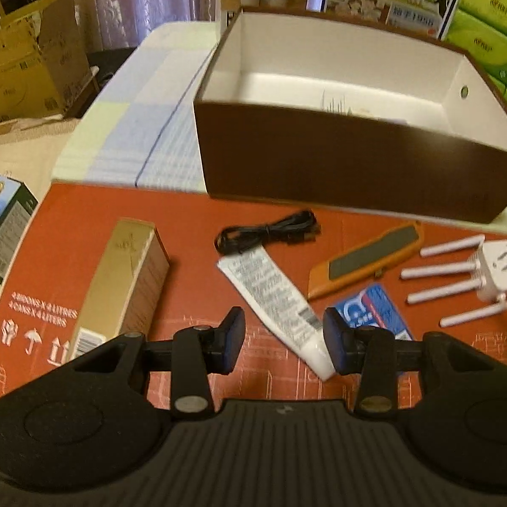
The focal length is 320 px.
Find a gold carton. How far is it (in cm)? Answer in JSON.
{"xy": [122, 282], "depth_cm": 20.1}
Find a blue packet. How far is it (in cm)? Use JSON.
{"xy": [372, 312], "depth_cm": 23.8}
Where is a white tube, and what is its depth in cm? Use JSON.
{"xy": [275, 302], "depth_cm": 25.6}
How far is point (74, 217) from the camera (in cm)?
28.8
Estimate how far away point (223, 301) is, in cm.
26.4
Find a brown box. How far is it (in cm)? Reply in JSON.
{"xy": [351, 167], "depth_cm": 26.9}
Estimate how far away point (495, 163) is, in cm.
24.4
